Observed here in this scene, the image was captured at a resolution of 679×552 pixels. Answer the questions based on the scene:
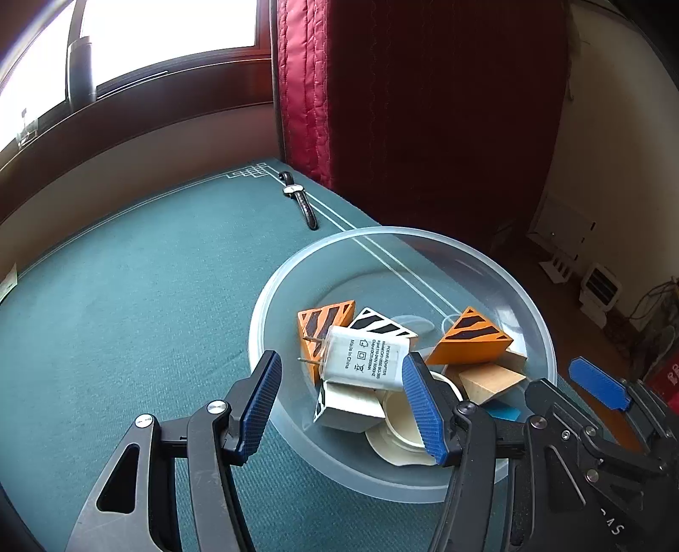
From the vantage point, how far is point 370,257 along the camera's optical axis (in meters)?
0.261

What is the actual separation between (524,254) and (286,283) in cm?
186.9

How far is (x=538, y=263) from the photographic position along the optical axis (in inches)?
56.27

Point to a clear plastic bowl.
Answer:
[488,283]

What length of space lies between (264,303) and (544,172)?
1.737m

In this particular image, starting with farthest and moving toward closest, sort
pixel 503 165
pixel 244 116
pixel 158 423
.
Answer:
pixel 503 165
pixel 244 116
pixel 158 423

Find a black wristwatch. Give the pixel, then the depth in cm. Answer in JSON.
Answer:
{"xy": [299, 200], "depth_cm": 31.6}

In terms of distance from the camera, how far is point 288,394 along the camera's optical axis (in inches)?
5.75

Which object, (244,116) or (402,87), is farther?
(244,116)

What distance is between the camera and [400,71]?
29.5cm

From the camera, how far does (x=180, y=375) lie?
159mm

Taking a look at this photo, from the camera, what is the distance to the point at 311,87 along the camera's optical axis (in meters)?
0.304

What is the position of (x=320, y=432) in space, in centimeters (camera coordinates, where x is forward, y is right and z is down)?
(14.2, -1.2, 8.8)

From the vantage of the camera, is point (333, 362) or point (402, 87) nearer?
point (333, 362)

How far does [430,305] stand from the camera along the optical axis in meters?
0.221

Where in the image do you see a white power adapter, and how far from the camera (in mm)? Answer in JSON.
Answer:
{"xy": [365, 359], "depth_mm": 129}

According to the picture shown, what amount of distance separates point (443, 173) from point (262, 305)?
1.620 ft

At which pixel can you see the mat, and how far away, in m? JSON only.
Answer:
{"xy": [127, 297], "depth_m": 0.206}

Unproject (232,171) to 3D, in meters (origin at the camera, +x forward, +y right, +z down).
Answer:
(0.438, -0.207, -0.223)

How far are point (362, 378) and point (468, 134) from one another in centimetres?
58.7

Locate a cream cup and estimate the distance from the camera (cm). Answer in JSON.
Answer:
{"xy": [403, 418], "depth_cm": 13.4}

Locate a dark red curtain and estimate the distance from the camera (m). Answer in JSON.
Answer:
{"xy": [425, 106], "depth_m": 0.359}

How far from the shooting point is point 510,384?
123mm
